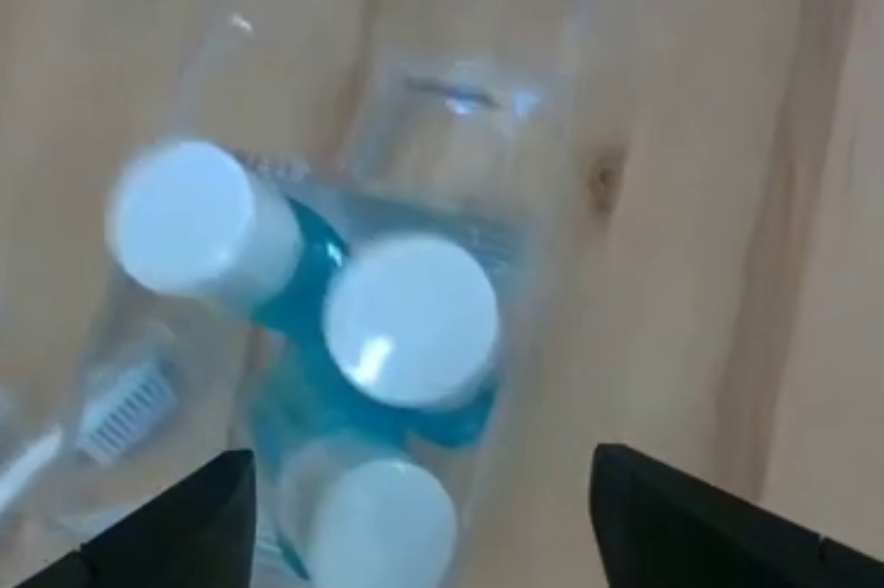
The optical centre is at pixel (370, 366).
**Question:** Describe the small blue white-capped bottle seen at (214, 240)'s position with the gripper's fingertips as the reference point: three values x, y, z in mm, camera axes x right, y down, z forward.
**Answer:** [-33, -36, 6]

